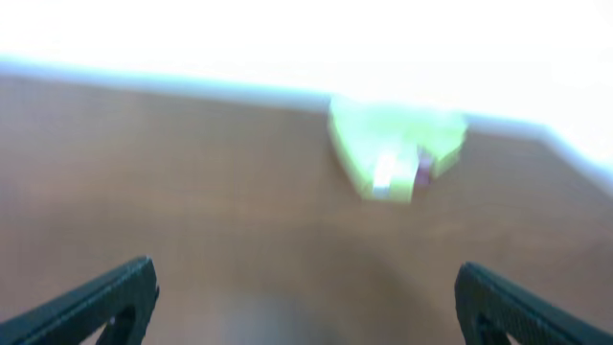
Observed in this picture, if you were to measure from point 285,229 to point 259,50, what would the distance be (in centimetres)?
39.7

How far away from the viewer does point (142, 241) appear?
307 mm

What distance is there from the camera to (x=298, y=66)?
2.024 feet

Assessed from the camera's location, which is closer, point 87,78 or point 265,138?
point 265,138

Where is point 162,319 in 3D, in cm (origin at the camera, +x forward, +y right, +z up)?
(25.1, -11.5, -12.1)

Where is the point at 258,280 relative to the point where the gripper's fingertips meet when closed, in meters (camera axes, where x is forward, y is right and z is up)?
(0.197, -0.042, -0.068)

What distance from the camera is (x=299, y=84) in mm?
637

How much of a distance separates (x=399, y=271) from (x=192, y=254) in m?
0.211

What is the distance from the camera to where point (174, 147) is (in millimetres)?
439

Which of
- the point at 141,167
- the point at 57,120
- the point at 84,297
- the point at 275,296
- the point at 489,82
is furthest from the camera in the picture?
the point at 489,82

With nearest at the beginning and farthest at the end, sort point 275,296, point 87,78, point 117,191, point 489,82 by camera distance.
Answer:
point 275,296, point 117,191, point 87,78, point 489,82

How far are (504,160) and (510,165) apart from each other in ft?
0.045

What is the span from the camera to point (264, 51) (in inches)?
23.66

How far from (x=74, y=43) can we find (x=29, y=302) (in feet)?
1.786

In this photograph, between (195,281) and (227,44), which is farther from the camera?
(227,44)

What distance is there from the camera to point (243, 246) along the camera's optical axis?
0.320 m

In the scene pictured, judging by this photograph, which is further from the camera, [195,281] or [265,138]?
[265,138]

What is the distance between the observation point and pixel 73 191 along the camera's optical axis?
34.6cm

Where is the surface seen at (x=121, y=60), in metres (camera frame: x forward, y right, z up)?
(0.613, -0.362, 0.219)

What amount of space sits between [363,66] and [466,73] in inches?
8.23

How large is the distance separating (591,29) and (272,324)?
75.1 cm

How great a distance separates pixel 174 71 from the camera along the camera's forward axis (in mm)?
623

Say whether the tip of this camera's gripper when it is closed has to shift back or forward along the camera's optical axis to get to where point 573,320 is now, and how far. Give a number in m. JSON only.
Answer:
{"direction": "back", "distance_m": 0.034}

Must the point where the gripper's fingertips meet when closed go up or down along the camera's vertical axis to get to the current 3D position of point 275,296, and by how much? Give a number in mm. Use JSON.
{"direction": "down", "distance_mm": 79}

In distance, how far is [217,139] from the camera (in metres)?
0.470

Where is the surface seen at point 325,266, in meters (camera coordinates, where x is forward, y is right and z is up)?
(0.315, 0.022, -0.097)

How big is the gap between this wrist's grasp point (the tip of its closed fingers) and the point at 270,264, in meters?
0.224
